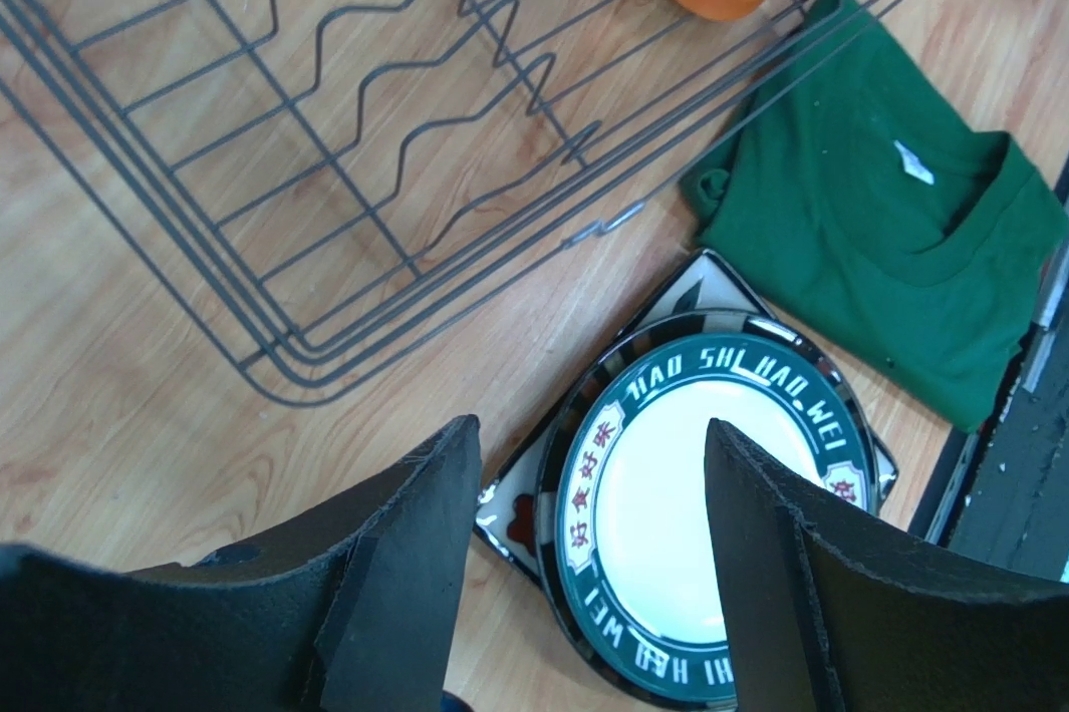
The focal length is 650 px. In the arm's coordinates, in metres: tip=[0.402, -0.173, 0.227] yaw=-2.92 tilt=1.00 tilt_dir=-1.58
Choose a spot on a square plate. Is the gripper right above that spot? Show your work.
Square plate: at (509, 517)
Going straight down, the gripper lands at: (462, 425)
Gap right in the image ~ 0.023 m
Gap up in the image ~ -0.048 m
Image right, in the arm's axes = (cos(yaw), sin(yaw)) = (cos(-2.92), sin(-2.92)) = (-0.976, -0.220)
Image up, in the arm's axes = (-sin(yaw), cos(yaw)) = (0.220, -0.976)
Move = gap right * image right + gap up * image up = 0.023 * (-0.976, -0.220) + (-0.048) * (0.220, -0.976) = (-0.033, 0.042) m
New position = tip + move = (0.402, -0.173) + (-0.033, 0.042) = (0.369, -0.131) m
Length of the move = sqrt((-0.033)**2 + 0.042**2) = 0.053 m
Lined up (within 0.02 m)? 0.053 >= 0.02, so no
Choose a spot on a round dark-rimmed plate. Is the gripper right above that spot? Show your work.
Round dark-rimmed plate: at (683, 502)
Going straight down, the gripper lands at: (462, 425)
Gap right in the image ~ 0.122 m
Gap up in the image ~ -0.043 m
Image right, in the arm's axes = (cos(yaw), sin(yaw)) = (cos(-2.92), sin(-2.92)) = (-0.976, -0.220)
Image up, in the arm's axes = (-sin(yaw), cos(yaw)) = (0.220, -0.976)
Move = gap right * image right + gap up * image up = 0.122 * (-0.976, -0.220) + (-0.043) * (0.220, -0.976) = (-0.129, 0.015) m
New position = tip + move = (0.402, -0.173) + (-0.129, 0.015) = (0.273, -0.158) m
Length of the move = sqrt((-0.129)**2 + 0.015**2) = 0.130 m
Lined up (within 0.02 m)? 0.130 >= 0.02, so no
